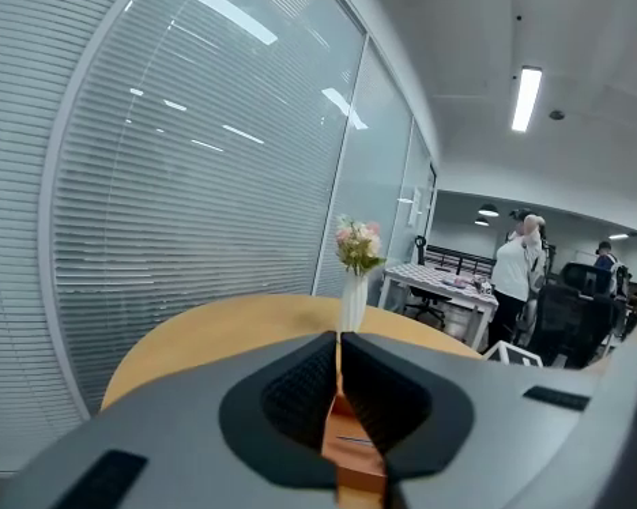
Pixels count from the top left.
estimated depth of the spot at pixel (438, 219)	4.20 m
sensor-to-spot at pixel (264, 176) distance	0.75 m
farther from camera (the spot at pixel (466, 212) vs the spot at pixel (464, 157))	the spot at pixel (466, 212)
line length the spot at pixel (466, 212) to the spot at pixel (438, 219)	0.64 m
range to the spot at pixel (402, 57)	1.32 m
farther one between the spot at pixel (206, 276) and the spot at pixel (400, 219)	the spot at pixel (400, 219)
